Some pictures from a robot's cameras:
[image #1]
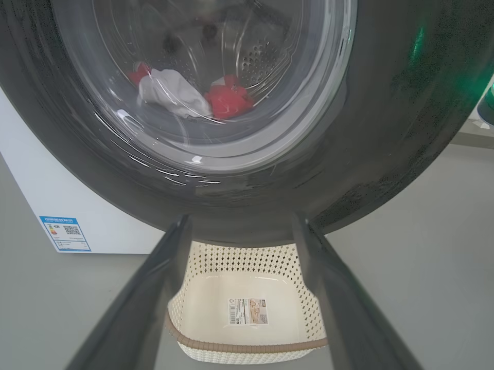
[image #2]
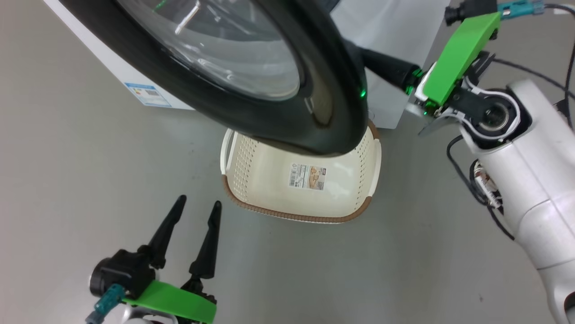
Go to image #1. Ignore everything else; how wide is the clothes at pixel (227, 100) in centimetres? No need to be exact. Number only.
7

